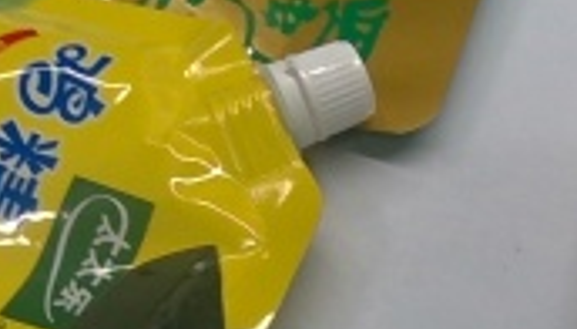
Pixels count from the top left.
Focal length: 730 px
If you measured straight from point (491, 196) to point (270, 162) with a ruler, what would you get? Tell me briefly.
I get 5.3 centimetres.
What distance is point (246, 62) from the camera at? Tell me briefly.
Roughly 18.2 centimetres.
What is the distance between the camera and point (491, 196)? Tell me briefly.
The camera is 17.1 centimetres from point (491, 196).
Which of point (48, 45) and point (270, 162) is the camera farther from? Tell me briefly.
Point (48, 45) is the farther one.
Does point (176, 233) lie beyond 10 centimetres of the camera?
yes
distance camera point (266, 129)
Tell me briefly.
It's 16.9 centimetres away.
What's the distance to point (15, 172) from the camera position? Tell me briefly.
Point (15, 172) sits about 17.2 centimetres away.
